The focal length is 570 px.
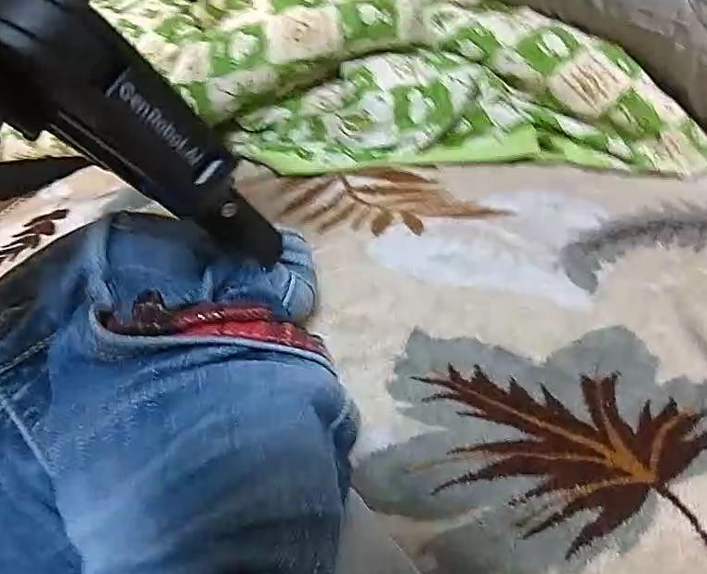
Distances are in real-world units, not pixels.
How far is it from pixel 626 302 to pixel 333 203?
17.9cm

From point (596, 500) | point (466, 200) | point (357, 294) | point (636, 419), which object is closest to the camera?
point (596, 500)

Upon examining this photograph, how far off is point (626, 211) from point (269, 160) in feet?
0.774

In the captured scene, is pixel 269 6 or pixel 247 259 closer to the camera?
pixel 247 259

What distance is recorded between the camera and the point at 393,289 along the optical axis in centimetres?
27.8

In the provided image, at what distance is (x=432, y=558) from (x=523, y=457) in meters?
0.051

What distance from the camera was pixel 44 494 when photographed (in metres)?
0.167

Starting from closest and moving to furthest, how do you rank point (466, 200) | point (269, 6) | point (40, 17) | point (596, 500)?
point (40, 17) < point (596, 500) < point (466, 200) < point (269, 6)

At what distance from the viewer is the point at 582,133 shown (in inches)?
14.51

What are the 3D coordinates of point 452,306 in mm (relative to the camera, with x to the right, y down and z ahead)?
(45, 8, 261)

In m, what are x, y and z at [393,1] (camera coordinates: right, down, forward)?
(0.037, -0.215, 0.387)

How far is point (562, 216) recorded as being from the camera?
0.312 metres

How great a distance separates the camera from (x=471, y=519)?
173 millimetres

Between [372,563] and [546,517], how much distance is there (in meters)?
0.071

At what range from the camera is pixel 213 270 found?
0.692ft

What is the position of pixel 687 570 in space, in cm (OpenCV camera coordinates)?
(11.3, 8.0, 14.6)

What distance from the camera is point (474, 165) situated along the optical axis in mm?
373

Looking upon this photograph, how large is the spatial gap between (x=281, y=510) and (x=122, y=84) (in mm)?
112

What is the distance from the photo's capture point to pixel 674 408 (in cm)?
19.8

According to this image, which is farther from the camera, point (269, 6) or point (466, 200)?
point (269, 6)

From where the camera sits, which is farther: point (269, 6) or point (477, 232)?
point (269, 6)

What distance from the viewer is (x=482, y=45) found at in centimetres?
40.1

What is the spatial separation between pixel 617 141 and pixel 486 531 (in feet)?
0.970
